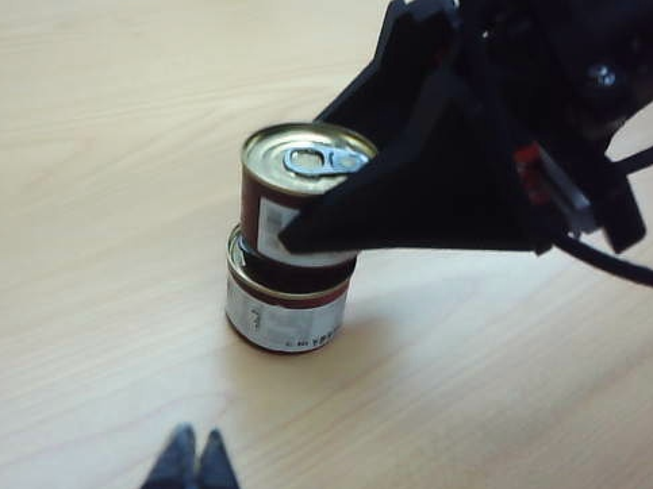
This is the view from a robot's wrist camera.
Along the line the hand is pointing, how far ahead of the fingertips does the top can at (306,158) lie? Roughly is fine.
15 cm ahead.
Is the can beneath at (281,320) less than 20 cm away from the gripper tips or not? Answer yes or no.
Yes.
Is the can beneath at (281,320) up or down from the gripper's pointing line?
It's down.
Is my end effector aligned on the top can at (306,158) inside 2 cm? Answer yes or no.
No.
